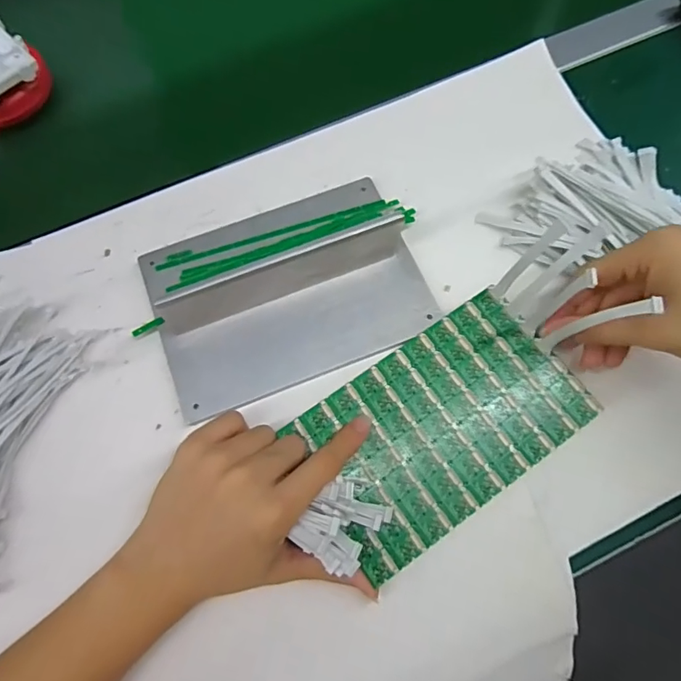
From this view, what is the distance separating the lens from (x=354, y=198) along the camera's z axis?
39.3cm

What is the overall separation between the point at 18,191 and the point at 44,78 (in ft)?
0.337

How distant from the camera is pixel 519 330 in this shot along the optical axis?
1.177ft

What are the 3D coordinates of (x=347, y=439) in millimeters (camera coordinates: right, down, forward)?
(4, 62, 314)

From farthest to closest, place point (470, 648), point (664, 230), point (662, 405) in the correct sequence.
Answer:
1. point (662, 405)
2. point (470, 648)
3. point (664, 230)

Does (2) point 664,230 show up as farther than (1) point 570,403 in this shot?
No

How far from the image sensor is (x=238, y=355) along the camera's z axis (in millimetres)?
337

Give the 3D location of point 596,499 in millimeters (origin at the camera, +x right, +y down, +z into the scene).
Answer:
(168, 104, 343)

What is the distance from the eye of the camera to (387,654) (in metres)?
0.331

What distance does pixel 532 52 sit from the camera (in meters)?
0.448

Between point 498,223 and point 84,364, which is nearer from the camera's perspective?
point 84,364

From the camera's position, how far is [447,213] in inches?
15.77

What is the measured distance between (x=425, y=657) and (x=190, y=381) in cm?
23.7

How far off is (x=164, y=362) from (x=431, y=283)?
0.693 ft

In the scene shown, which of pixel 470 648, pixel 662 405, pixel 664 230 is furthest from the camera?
pixel 662 405

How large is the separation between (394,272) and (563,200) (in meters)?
0.139

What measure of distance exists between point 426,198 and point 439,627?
311 mm

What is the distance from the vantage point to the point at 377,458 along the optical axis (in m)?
0.326

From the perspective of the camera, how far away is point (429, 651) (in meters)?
0.331

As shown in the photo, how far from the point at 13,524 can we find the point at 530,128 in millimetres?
501

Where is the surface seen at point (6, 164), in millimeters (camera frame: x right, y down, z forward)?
(-292, -154, 395)

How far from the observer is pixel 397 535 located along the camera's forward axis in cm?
31.4
